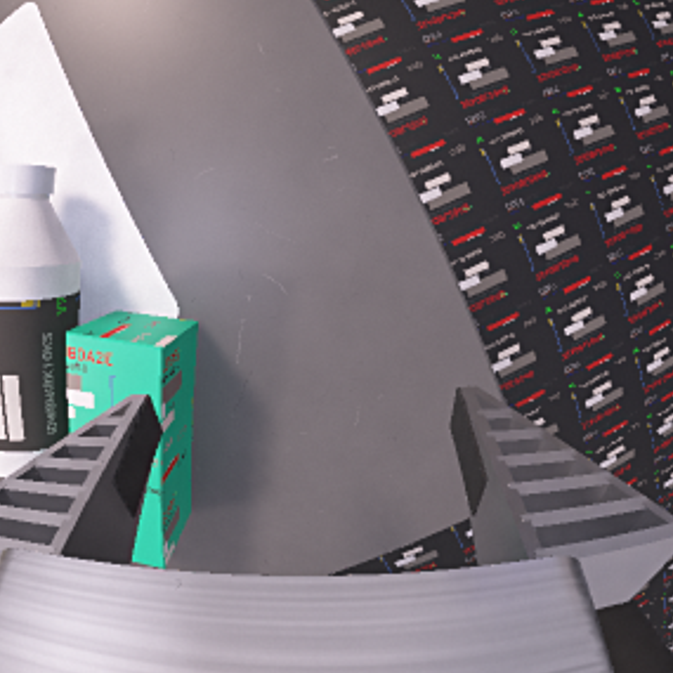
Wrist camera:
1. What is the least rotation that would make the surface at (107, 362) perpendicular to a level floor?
90 deg
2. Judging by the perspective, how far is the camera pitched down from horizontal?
77 deg
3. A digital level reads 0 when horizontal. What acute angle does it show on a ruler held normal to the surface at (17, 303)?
54 deg
